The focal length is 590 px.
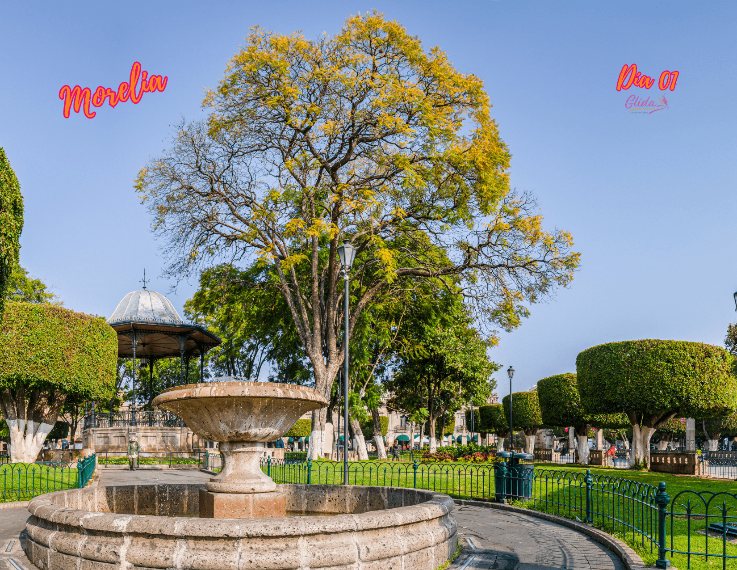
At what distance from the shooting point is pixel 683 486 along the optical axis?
16.0m

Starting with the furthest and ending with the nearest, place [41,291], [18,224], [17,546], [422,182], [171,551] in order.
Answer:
[41,291] → [422,182] → [18,224] → [17,546] → [171,551]

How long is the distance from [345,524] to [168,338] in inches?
1080

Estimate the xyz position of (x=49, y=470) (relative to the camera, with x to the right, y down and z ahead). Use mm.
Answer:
(-8631, 5020, 16094)

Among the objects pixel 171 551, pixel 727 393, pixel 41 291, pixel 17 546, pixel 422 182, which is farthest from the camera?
pixel 41 291

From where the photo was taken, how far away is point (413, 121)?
66.8ft

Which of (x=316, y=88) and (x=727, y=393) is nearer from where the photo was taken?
(x=316, y=88)

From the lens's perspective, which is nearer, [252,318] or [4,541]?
[4,541]

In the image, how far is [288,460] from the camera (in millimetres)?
23656

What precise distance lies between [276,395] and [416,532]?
2.15 m

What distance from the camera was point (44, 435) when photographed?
78.4ft

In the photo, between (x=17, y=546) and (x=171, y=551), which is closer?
(x=171, y=551)

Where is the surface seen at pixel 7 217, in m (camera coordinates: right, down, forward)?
(-6.50, -1.21, 10.70)

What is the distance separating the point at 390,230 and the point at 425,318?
5.72 m

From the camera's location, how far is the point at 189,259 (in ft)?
72.8

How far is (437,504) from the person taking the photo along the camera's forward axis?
22.2ft

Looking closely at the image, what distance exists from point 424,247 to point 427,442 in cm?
3916

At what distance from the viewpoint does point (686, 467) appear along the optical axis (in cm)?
2255

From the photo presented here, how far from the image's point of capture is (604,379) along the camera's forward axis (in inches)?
1000

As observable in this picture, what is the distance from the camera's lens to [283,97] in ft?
64.3

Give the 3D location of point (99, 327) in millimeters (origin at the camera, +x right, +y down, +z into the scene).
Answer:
(-10809, 1689, 23906)

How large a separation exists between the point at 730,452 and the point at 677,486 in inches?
1507

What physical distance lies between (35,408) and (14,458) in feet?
6.35
